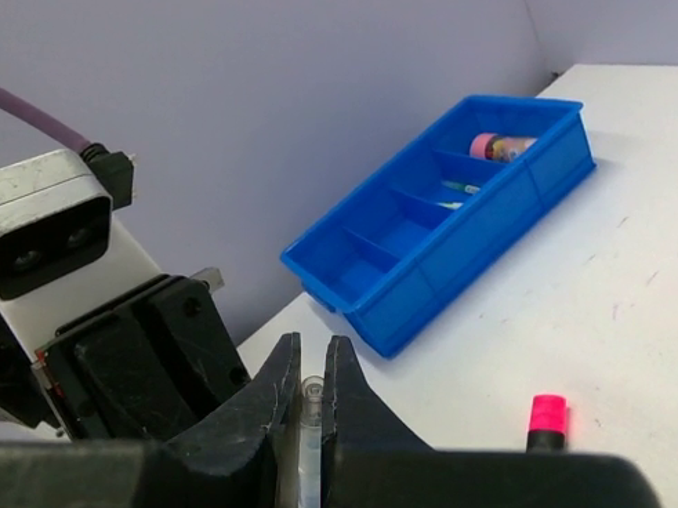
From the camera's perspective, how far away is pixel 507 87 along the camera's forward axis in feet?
2.84

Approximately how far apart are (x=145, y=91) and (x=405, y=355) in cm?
41.8

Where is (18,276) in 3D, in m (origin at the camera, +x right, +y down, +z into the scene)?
(-0.108, 0.008, 0.181)

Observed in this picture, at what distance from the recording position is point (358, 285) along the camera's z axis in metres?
0.68

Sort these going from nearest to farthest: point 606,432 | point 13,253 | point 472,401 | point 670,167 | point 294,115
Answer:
point 13,253
point 606,432
point 472,401
point 670,167
point 294,115

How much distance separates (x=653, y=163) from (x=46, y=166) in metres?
0.59

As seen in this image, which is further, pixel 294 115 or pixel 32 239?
pixel 294 115

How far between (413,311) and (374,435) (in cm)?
49.0

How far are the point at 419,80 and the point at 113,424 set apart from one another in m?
0.71

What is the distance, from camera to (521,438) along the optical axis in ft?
1.39

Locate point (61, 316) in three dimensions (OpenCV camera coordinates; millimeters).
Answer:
(-104, 24, 201)

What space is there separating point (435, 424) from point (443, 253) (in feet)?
0.57

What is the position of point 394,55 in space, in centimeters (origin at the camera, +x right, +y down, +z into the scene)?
(7.6, -27.3, 76.0)

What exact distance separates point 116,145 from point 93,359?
0.51 meters

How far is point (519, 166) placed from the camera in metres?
0.57

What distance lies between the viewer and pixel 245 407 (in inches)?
3.62

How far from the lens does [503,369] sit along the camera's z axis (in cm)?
48.0

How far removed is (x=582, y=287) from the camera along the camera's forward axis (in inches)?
19.78

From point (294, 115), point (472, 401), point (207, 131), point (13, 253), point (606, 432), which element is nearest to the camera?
point (13, 253)

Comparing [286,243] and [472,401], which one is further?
[286,243]

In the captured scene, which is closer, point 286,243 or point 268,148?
point 268,148

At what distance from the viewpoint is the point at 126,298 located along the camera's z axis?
0.21m

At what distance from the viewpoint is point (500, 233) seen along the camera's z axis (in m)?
0.59
